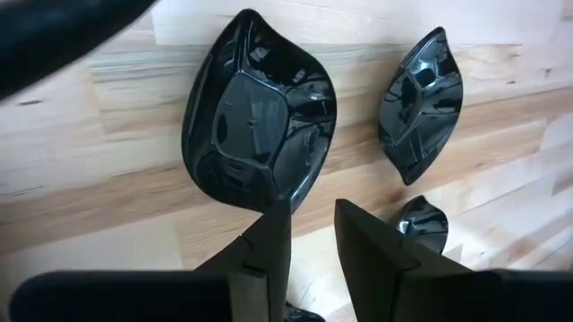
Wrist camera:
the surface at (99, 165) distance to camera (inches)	5.6
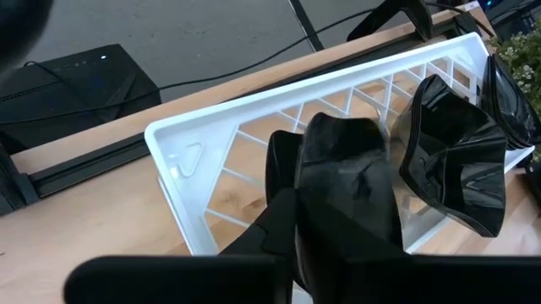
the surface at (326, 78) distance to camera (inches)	7.6
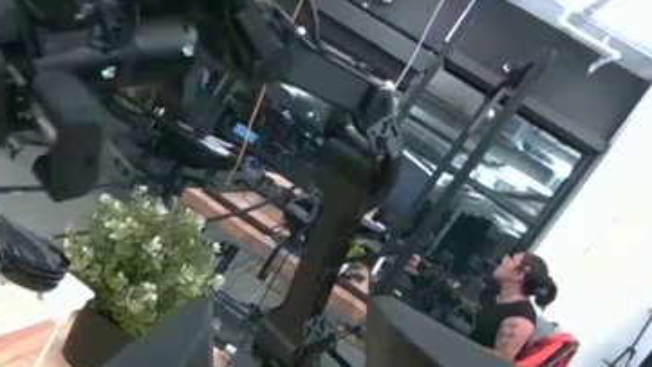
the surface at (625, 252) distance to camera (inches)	161.2
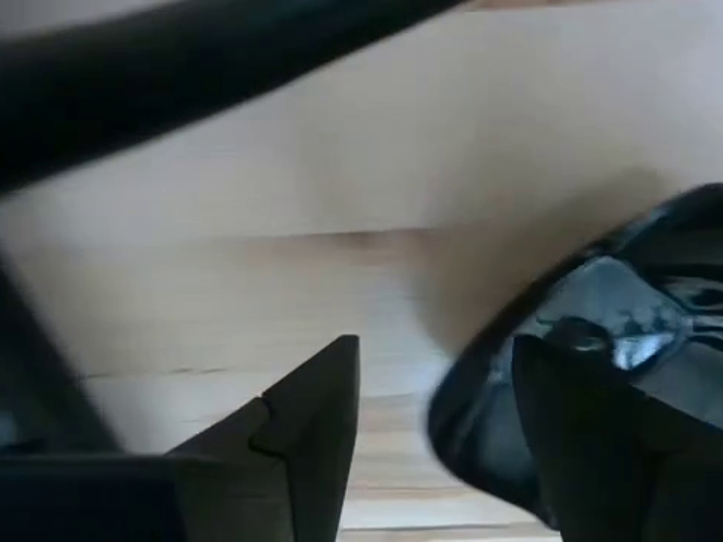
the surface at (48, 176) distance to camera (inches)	4.1
